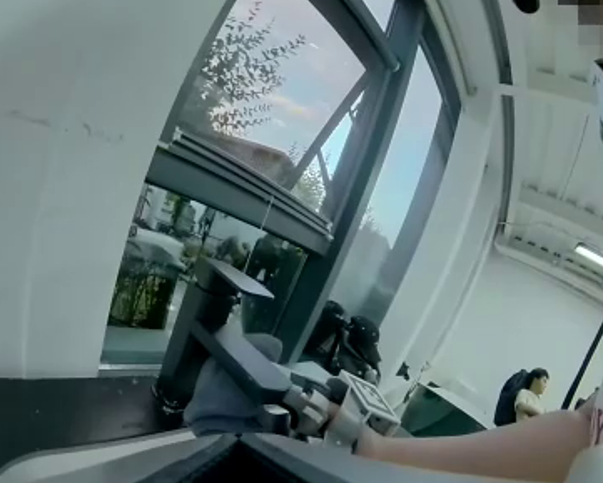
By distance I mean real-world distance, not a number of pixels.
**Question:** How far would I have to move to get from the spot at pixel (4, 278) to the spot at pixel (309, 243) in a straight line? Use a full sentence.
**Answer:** The distance of the spot at pixel (4, 278) from the spot at pixel (309, 243) is about 85.9 cm.

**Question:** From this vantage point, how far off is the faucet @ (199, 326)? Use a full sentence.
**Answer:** The estimated depth of the faucet @ (199, 326) from the camera is 22.2 cm.

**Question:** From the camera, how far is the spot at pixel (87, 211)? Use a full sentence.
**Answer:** The camera sees the spot at pixel (87, 211) at a depth of 20.2 cm.

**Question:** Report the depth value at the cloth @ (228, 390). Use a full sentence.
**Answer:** Along the camera's viewing axis, the cloth @ (228, 390) is 18.3 cm out.

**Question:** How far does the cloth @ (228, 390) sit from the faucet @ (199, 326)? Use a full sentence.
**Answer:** The distance from the faucet @ (199, 326) to the cloth @ (228, 390) is 7.1 cm.

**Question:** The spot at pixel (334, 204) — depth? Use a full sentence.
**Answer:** The distance from the camera to the spot at pixel (334, 204) is 101.7 cm.

